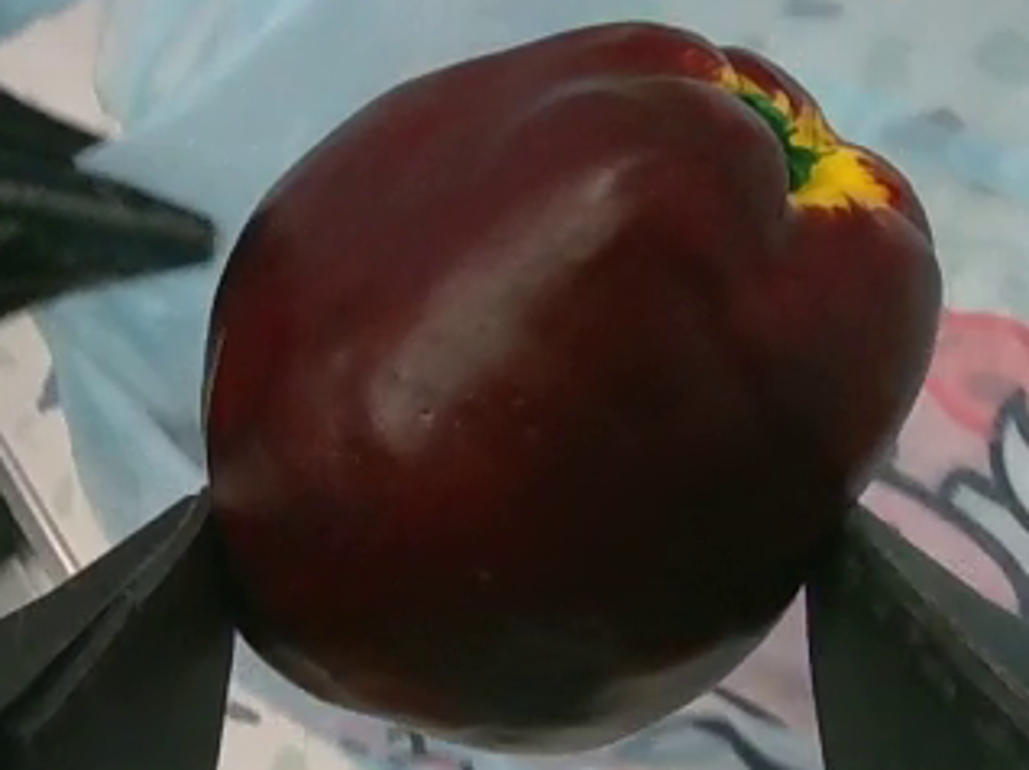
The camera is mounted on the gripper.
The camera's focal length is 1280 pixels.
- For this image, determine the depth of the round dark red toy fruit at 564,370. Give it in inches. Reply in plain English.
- Seen from the camera, the round dark red toy fruit at 564,370 lies at a depth of 4.5 inches.
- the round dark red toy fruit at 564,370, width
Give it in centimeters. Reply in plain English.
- Edge to edge, the round dark red toy fruit at 564,370 spans 6.8 centimeters.
